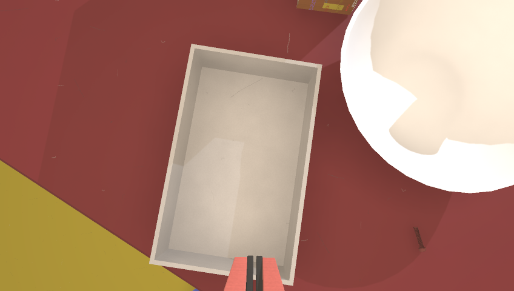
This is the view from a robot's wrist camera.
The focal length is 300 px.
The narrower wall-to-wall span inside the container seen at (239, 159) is 83 mm.
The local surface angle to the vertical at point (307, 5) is 0 deg.
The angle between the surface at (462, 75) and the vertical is 83 deg.
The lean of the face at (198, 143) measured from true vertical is 90 deg.
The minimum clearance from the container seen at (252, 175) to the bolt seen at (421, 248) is 89 mm.
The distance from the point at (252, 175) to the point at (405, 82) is 139 mm.
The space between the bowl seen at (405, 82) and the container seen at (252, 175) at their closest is 13 mm.
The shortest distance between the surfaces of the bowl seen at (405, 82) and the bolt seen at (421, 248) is 43 mm.
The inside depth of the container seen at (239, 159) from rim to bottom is 32 mm.
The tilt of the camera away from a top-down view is 7 deg.
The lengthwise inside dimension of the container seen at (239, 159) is 137 mm.
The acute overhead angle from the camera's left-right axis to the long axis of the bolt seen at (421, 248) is 76 deg.
